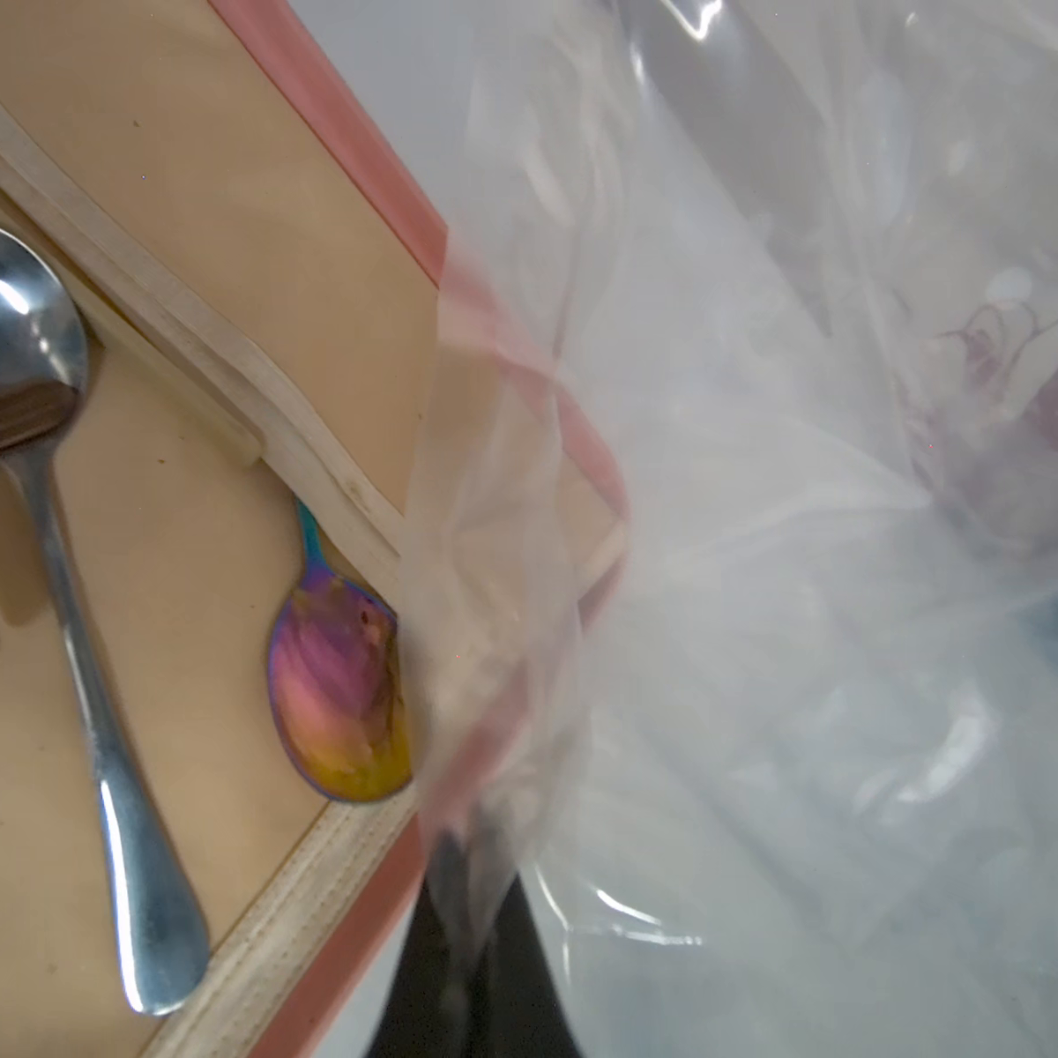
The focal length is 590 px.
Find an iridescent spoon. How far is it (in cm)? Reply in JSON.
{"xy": [345, 697], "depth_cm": 14.9}
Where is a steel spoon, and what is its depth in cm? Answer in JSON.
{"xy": [60, 596], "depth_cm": 13.3}
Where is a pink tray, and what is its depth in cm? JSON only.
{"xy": [382, 175], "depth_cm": 18.6}
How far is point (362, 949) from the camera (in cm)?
14.7
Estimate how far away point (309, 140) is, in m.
0.177
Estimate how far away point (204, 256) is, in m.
0.158
